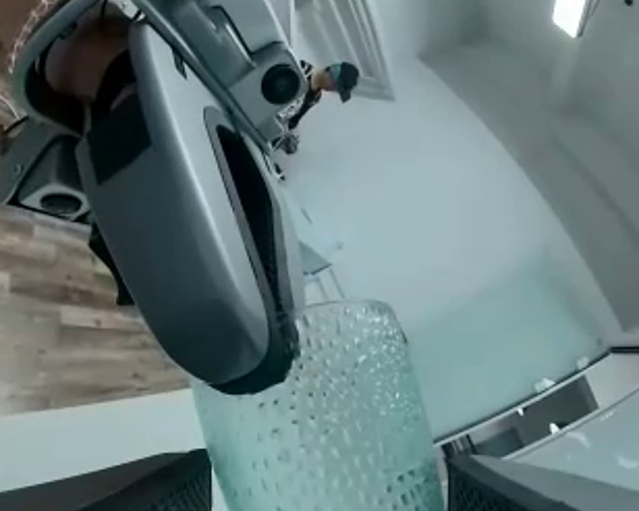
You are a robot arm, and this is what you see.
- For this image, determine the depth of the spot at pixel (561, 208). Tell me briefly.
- 211 centimetres, roughly.
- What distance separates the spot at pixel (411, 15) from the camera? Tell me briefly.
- It's roughly 256 centimetres from the lens.
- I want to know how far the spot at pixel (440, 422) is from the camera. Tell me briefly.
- Roughly 200 centimetres from the viewpoint.
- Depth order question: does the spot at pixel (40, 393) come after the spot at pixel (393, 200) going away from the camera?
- no
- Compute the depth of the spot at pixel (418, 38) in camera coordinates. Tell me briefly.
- 279 centimetres or so.
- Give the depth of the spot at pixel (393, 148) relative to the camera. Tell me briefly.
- I'd estimate 277 centimetres.
